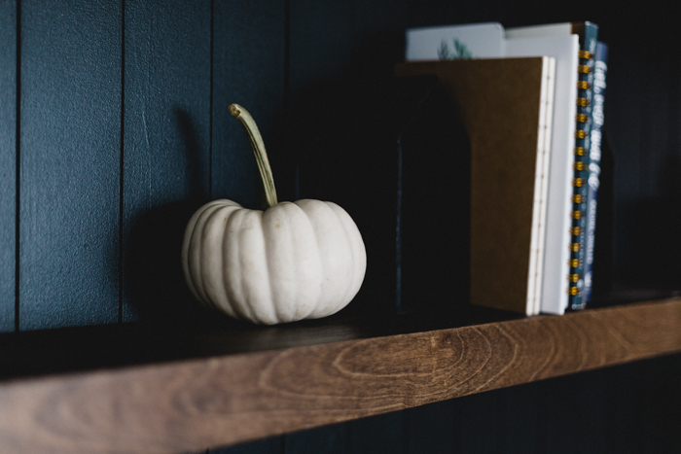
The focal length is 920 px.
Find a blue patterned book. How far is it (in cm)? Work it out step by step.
Pixel: (595, 158)
Edges: (586, 300), (601, 44)
Size in pixels = sqrt((601 - 586)^2 + (300 - 44)^2) = 256 px
Real size: about 22.0 cm
Depth = focal length * real size / size in pixels = 920 * 22.0 / 256 = 79.1 cm
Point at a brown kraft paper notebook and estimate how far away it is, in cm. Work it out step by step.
Pixel: (504, 170)
Edges: (492, 59), (516, 310)
Size in pixels = sqrt((516 - 492)^2 + (310 - 59)^2) = 252 px
Real size: about 20.8 cm
Depth = focal length * real size / size in pixels = 920 * 20.8 / 252 = 75.9 cm
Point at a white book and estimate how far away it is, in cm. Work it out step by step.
Pixel: (557, 136)
Edges: (499, 25), (563, 311)
Size in pixels = sqrt((563 - 499)^2 + (311 - 25)^2) = 293 px
Real size: about 24.0 cm
Depth = focal length * real size / size in pixels = 920 * 24.0 / 293 = 75.4 cm
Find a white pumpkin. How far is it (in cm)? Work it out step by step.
Pixel: (273, 254)
Edges: (186, 232), (363, 275)
Size in pixels = sqrt((363 - 186)^2 + (275 - 232)^2) = 182 px
Real size: about 12.9 cm
Depth = focal length * real size / size in pixels = 920 * 12.9 / 182 = 65.2 cm
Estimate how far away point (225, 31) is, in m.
0.76
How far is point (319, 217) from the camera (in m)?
0.66
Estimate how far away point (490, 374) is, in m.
0.68
